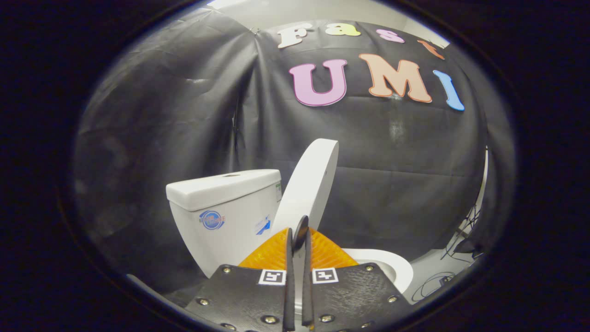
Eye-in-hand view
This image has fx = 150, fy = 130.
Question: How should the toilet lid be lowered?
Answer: Lower it slowly and keep hold of it so it doesn't slam.

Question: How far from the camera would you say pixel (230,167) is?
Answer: I'd say 26.9 inches.

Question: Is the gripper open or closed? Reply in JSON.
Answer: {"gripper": "closed"}

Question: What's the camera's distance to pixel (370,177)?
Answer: It's 24.9 inches away.

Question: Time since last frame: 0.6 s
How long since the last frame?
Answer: 0.6 s

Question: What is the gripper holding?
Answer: The gripper doesn't appear to be holding anything.

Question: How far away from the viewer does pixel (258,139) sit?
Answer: The depth is 30.1 inches.

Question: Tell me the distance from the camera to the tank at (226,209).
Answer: It's 10.4 inches away.

